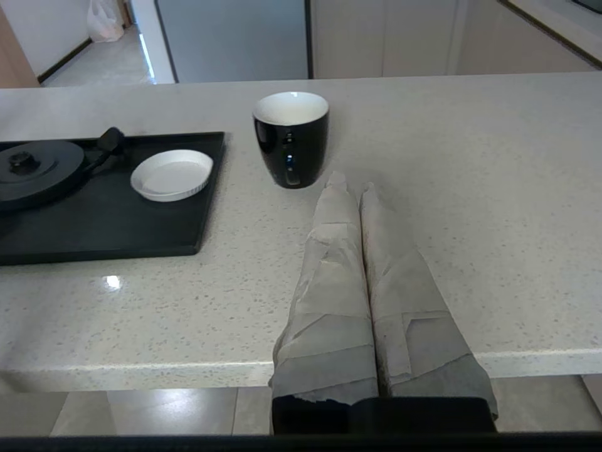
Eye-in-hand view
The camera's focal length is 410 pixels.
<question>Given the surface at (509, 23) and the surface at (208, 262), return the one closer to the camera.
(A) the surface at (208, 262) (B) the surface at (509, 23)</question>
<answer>A</answer>
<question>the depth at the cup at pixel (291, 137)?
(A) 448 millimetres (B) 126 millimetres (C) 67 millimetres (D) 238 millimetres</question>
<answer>A</answer>
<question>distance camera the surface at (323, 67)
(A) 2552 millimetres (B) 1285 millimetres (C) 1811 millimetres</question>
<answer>C</answer>
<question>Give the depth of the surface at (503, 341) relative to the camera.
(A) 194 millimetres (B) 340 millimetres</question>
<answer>B</answer>
